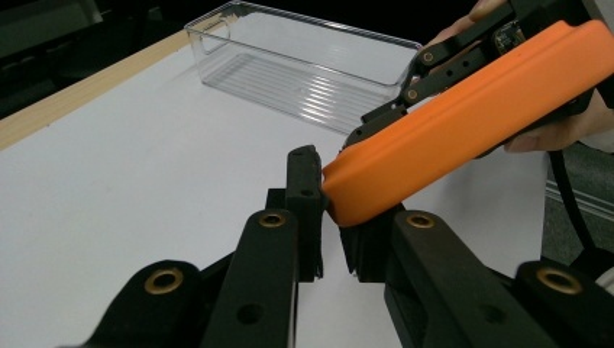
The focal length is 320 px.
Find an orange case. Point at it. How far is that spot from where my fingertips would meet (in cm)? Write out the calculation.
Where the fingertips would meet: at (335, 179), depth ~ 11.2 cm
Orange case: at (384, 168), depth ~ 8.8 cm
Ahead = object depth - fingertip depth = 8.8 - 11.2 = -2.4 cm
Right of the fingertips ~ 1.2 cm
Down from the fingertips ~ -0.3 cm
Total distance = sqrt(ahead**2 + right**2 + down**2) = sqrt((-2.4)**2 + 1.2**2 + (-0.3)**2) = 2.7 cm
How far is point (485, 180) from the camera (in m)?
0.31
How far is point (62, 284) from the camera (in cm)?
23.3
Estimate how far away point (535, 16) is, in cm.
15.5
